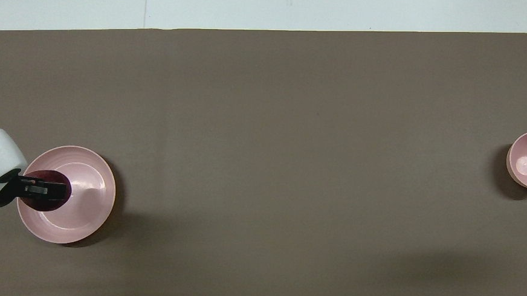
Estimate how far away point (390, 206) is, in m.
0.883
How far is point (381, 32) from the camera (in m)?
0.936
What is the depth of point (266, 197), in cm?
88.3
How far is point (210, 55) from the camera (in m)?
0.923
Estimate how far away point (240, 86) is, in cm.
91.1
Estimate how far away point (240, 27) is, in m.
0.934
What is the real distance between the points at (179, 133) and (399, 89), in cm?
49.0
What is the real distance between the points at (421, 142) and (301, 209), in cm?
29.7
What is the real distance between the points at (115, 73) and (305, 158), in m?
0.463
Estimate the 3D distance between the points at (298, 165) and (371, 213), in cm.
18.5
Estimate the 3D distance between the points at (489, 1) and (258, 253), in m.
0.772
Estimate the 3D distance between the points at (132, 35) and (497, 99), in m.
0.825
